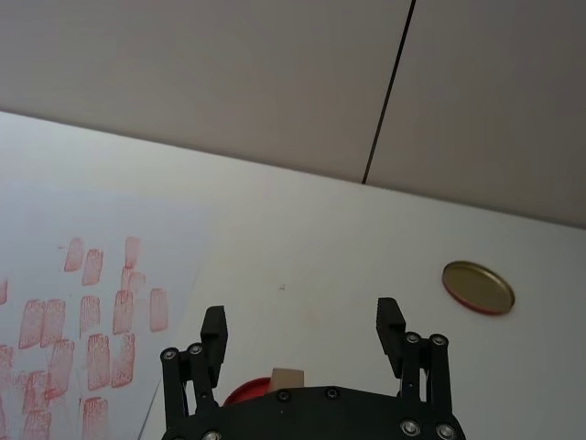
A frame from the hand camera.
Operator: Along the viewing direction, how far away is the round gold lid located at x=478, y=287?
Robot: 34.6cm
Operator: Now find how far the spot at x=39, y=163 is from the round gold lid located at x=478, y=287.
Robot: 49.3cm
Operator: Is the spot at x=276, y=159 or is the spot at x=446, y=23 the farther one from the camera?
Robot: the spot at x=276, y=159
